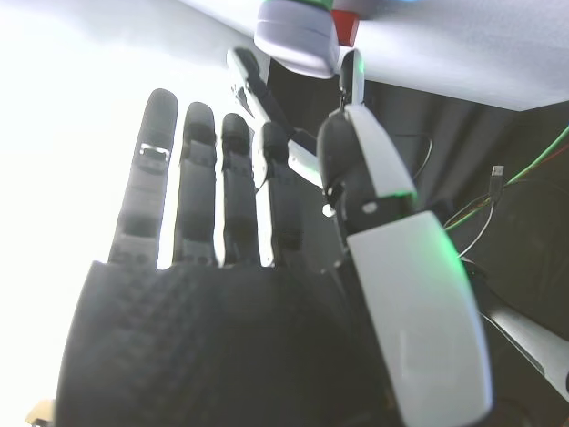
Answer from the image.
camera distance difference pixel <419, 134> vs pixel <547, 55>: 0.517 meters
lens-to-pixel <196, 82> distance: 0.552 meters
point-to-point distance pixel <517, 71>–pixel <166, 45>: 0.554 meters
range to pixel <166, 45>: 0.489 meters
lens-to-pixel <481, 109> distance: 0.785 meters
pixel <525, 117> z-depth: 0.763 meters
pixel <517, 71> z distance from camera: 0.418 meters
